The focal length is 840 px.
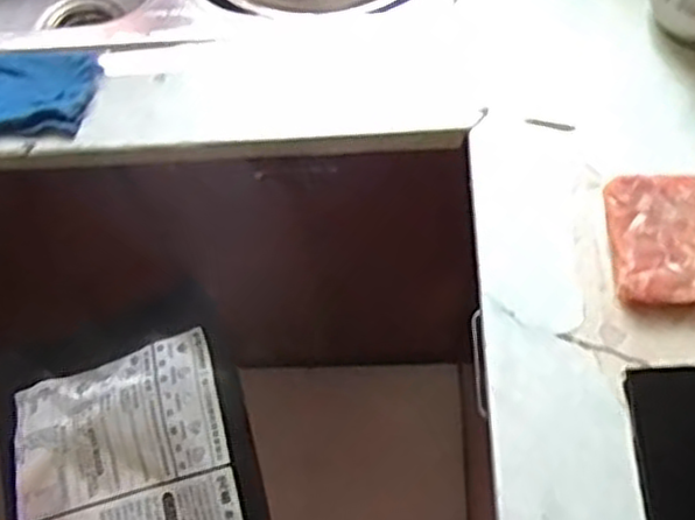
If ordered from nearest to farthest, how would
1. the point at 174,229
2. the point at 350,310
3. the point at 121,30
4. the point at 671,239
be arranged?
the point at 671,239
the point at 121,30
the point at 174,229
the point at 350,310

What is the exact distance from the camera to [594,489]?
632 mm

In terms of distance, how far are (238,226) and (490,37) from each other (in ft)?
1.870

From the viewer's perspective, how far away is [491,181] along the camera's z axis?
74.5 cm

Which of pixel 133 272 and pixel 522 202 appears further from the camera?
pixel 133 272

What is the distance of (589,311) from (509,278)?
70 mm

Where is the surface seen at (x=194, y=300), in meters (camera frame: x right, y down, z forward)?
(-0.250, 0.064, 1.380)

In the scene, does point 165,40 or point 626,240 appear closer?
point 626,240

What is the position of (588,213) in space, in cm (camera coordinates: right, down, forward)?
(20.9, -4.0, 72.5)

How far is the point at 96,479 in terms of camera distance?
18.64 inches

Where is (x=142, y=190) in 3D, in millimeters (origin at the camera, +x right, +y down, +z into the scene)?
(-292, -100, 1196)

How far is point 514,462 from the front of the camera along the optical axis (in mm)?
654

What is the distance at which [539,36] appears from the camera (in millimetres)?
821

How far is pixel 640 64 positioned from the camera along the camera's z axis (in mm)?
796

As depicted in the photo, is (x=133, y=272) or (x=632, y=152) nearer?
(x=632, y=152)

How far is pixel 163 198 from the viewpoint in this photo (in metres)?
1.213

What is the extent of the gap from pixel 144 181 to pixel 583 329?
2.333 ft

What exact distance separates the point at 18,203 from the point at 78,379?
2.332 ft

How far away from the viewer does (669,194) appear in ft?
2.334

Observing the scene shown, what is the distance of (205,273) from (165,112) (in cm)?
55.7

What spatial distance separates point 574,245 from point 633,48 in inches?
9.01

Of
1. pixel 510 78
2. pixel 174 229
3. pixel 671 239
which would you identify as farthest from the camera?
pixel 174 229

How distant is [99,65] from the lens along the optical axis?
2.723ft
